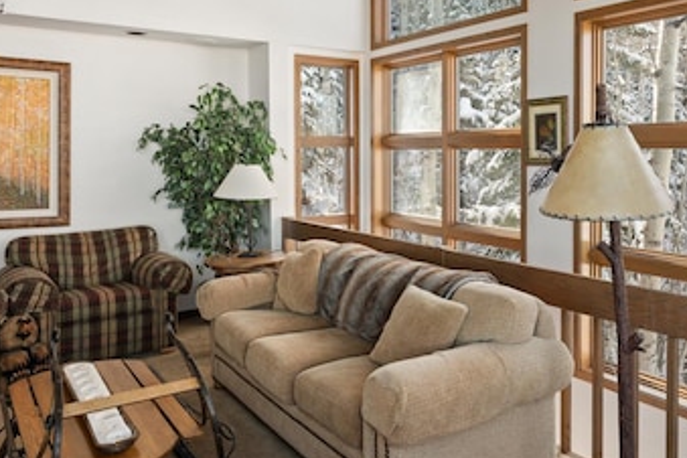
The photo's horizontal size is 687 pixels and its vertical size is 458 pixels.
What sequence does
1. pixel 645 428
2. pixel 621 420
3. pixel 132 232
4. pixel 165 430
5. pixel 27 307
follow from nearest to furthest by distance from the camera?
pixel 621 420 < pixel 165 430 < pixel 645 428 < pixel 27 307 < pixel 132 232

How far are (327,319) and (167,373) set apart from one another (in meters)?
1.33

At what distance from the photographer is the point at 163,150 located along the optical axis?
5.14 metres

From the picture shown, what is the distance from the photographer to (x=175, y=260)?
4.74 metres

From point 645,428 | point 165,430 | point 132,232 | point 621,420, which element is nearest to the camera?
point 621,420

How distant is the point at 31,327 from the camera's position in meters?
3.99

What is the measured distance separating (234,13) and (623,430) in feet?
13.7

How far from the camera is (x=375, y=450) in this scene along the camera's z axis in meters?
2.34

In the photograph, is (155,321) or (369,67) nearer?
(155,321)

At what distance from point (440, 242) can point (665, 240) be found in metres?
1.93

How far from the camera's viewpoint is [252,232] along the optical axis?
500cm

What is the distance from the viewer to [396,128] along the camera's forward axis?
17.8 feet

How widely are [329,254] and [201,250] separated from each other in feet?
6.79

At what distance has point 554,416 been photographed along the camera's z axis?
105 inches

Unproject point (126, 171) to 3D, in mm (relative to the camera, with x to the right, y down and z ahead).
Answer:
(-1655, -477, 5191)

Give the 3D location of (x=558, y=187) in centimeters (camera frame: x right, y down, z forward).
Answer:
(68, -13, 189)

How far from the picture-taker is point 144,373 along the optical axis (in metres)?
3.09

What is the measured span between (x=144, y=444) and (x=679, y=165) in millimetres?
2757

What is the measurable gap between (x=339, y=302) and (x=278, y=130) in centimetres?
232

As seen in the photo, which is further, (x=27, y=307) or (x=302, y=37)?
(x=302, y=37)

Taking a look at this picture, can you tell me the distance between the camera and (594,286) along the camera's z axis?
2.59 meters

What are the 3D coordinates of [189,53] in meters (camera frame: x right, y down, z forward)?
(-1.25, -1.47, 5.31)

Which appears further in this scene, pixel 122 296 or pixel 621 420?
pixel 122 296
